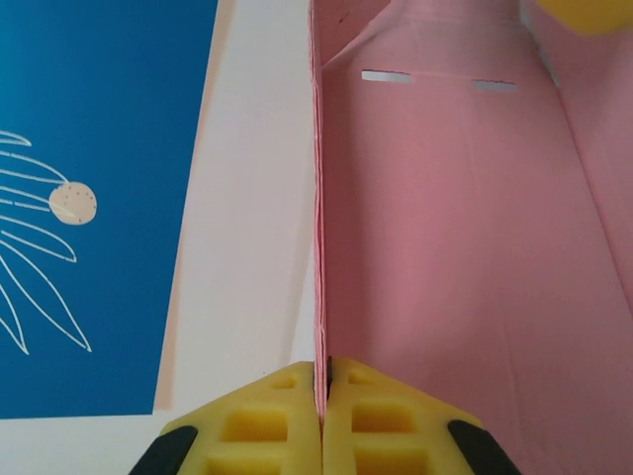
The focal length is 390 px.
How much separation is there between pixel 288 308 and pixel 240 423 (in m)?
0.34

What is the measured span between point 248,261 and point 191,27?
220 millimetres

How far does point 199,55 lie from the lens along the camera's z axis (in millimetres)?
348

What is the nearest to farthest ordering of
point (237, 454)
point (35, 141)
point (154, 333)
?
point (237, 454), point (35, 141), point (154, 333)

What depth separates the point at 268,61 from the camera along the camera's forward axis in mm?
369

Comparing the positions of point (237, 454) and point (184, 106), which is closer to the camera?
point (237, 454)

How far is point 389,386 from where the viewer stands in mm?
76

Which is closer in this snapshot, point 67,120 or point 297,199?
point 67,120

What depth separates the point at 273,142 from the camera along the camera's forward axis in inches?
14.98

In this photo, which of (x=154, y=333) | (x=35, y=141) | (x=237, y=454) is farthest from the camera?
(x=154, y=333)

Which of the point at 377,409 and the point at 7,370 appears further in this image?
the point at 7,370

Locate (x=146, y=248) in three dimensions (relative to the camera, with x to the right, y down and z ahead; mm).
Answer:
(-155, 11, 353)

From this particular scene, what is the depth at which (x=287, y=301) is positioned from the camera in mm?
406

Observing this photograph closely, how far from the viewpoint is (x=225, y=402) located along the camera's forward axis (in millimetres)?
71

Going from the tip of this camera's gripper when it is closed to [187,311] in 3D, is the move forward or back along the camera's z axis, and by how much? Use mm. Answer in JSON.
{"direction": "forward", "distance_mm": 280}

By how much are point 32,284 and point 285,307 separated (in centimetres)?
22.5

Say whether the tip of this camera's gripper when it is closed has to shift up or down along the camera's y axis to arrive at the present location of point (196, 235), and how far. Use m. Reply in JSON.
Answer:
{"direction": "up", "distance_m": 0.037}

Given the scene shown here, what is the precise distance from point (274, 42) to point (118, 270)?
25.7 cm

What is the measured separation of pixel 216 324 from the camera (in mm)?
384

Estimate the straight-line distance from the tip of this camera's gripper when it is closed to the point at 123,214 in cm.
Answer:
30.9

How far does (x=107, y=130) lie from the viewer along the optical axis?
0.33 m

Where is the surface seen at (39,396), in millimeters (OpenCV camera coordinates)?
(-243, 139, 337)

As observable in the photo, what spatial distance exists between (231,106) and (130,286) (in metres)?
0.19

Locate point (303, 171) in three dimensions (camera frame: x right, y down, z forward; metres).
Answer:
(-0.014, -0.066, 0.394)

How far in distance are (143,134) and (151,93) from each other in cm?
3.6

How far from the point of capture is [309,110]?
0.39 meters

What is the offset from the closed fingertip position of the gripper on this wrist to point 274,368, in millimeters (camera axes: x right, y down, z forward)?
(-47, 104, 317)
